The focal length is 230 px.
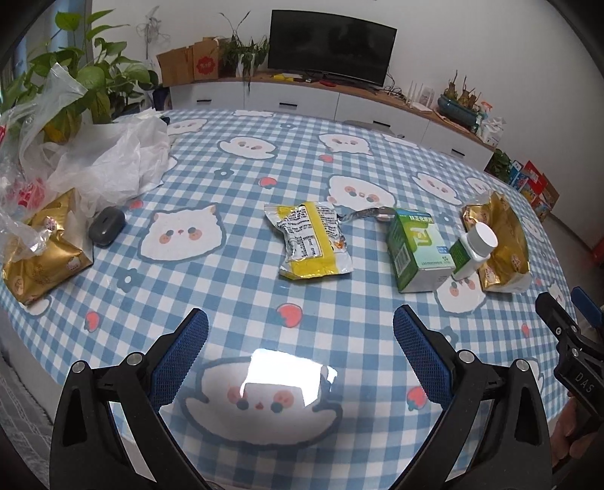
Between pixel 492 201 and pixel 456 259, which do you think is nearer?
pixel 456 259

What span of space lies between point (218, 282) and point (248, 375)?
0.092 meters

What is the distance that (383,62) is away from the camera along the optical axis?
3.259ft

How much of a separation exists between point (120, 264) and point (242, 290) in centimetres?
15.1

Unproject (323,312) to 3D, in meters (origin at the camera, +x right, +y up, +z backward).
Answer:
(0.022, -0.059, -0.206)

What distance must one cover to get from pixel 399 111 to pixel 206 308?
4.677 ft

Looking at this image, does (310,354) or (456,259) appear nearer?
(310,354)

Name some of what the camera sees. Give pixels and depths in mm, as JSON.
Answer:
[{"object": "loose white plastic bag", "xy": [113, 158], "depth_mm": 235}]

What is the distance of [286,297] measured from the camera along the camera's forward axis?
0.693ft

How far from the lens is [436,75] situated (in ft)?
3.289

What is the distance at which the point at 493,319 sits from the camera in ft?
0.693

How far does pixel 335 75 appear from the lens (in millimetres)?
1137

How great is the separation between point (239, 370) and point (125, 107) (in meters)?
1.781

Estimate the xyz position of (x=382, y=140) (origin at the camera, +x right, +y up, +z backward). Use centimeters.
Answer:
(18.1, 23.4, -44.4)

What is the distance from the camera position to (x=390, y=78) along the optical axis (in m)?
1.123

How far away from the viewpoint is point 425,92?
1124mm

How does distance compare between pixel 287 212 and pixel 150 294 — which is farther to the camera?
pixel 287 212

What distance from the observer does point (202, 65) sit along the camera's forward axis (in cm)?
100.1
